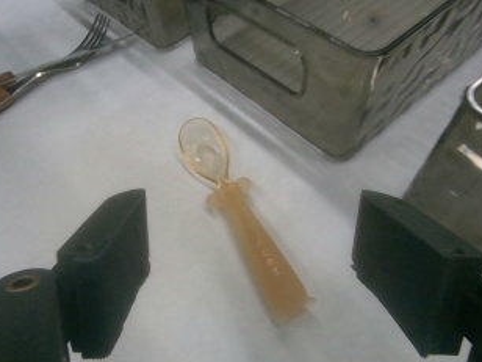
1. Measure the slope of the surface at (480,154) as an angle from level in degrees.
89 degrees
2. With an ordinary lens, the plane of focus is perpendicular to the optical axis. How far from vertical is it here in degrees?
57 degrees
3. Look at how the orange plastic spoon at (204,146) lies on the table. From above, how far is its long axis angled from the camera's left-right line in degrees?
67 degrees
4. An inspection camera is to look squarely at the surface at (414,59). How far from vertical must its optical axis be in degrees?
90 degrees
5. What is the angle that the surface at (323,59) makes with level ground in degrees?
90 degrees
